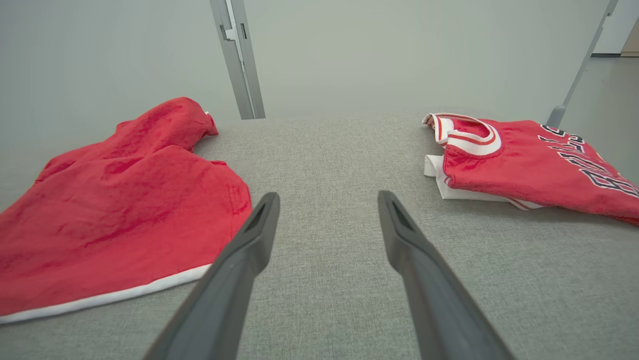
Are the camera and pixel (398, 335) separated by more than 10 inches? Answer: No
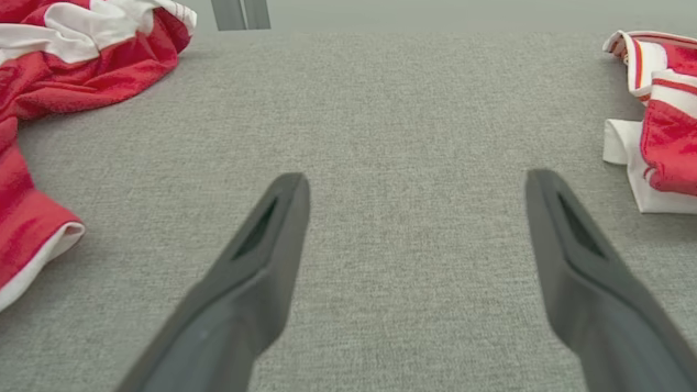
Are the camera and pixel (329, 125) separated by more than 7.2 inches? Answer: Yes
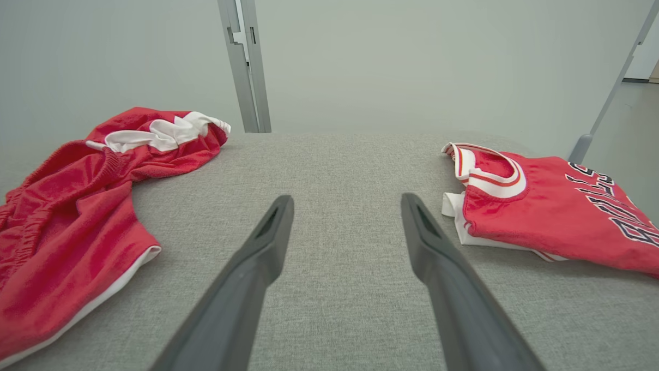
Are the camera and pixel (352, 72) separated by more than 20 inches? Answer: Yes
